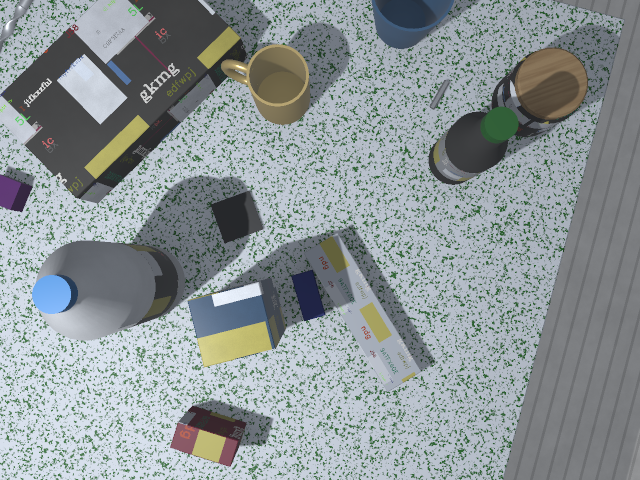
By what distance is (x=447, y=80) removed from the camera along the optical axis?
86.8 cm

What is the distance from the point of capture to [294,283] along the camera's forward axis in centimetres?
83.7

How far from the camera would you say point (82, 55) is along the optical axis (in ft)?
2.594

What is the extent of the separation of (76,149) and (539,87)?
0.504 m

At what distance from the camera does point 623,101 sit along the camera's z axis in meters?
1.800

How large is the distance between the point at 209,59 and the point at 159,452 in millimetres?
462

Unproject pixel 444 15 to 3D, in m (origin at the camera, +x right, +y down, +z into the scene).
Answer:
(0.132, -0.238, 0.761)

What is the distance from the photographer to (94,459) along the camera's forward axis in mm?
855

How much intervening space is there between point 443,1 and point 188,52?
28.8cm

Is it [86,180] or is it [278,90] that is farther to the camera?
[278,90]

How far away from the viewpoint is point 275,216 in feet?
2.833

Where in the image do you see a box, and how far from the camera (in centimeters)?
[237,321], 65.5 centimeters

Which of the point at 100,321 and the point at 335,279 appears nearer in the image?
the point at 100,321

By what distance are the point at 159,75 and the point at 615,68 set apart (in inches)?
54.75

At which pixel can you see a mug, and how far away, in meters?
(275,82), 0.864 meters

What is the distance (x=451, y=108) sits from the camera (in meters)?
0.867

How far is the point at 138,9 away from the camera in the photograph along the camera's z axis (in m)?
0.792

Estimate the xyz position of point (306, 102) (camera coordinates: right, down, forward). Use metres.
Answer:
(-0.016, -0.158, 0.826)

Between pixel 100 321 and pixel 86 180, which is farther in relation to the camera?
pixel 86 180
